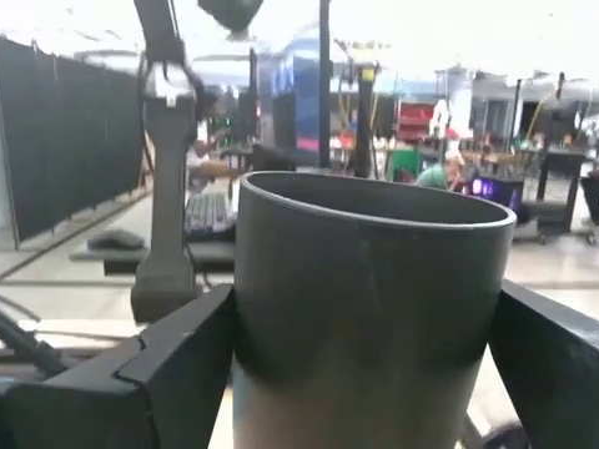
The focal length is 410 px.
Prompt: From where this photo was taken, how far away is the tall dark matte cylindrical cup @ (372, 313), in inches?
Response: ~3.1 inches

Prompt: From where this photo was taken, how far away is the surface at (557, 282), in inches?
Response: ~125.4 inches

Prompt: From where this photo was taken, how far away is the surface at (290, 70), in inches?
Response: ~35.7 inches

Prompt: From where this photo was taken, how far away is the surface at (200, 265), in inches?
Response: ~36.5 inches

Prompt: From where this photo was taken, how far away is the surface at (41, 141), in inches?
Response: ~150.1 inches

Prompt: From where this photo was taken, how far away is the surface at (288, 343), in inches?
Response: ~3.4 inches

